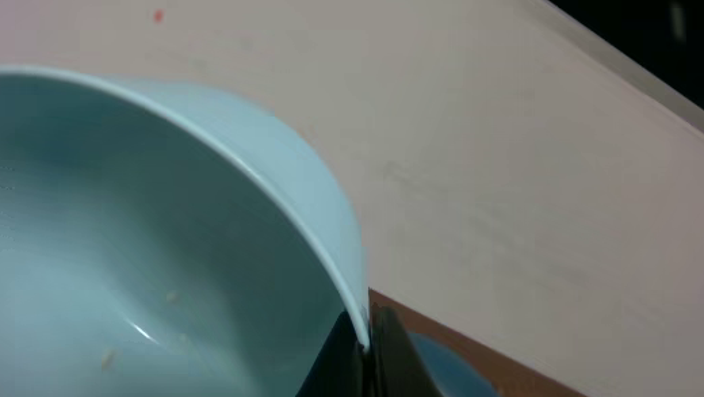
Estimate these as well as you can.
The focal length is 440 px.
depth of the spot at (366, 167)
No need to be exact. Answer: 48 centimeters
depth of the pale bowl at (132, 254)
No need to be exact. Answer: 14 centimeters
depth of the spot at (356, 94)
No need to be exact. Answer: 45 centimeters
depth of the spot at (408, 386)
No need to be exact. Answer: 6 centimeters
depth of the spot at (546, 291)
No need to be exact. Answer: 55 centimeters
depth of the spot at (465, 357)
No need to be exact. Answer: 55 centimeters
